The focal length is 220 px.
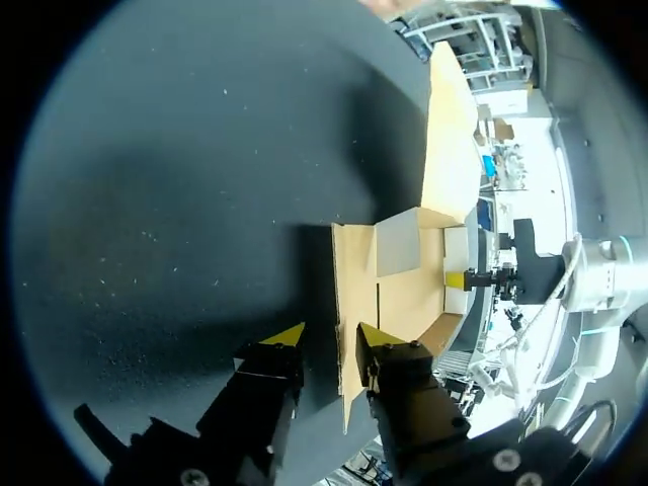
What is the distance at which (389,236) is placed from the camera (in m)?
0.16

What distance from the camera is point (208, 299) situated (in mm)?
82

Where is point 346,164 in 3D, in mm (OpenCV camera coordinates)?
(9, -62, 144)

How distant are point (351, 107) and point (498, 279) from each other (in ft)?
0.93

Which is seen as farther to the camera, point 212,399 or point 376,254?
point 376,254

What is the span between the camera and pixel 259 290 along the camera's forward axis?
0.10 m

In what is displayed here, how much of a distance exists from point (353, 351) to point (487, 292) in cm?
141.2

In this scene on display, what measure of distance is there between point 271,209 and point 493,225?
4362 mm

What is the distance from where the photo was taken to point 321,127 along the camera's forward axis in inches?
4.99

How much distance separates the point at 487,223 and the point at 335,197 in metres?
4.17

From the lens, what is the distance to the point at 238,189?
0.09 m

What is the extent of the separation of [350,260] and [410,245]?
0.04 m

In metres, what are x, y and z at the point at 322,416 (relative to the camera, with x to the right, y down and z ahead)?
(-0.009, 0.130, 0.130)

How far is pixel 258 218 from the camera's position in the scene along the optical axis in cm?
10.0

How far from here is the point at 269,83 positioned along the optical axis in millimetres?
97

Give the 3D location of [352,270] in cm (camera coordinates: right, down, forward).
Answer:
(1.4, 1.4, 15.0)

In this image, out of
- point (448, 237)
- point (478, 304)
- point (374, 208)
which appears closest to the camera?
point (374, 208)

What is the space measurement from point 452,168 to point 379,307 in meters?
0.14

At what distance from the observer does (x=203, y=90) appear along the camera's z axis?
70 millimetres

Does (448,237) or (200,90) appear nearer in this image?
(200,90)

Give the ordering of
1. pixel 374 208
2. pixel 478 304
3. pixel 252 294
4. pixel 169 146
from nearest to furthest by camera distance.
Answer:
pixel 169 146 < pixel 252 294 < pixel 374 208 < pixel 478 304

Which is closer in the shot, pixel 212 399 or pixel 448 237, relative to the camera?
pixel 212 399

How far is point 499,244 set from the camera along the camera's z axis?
3.24m
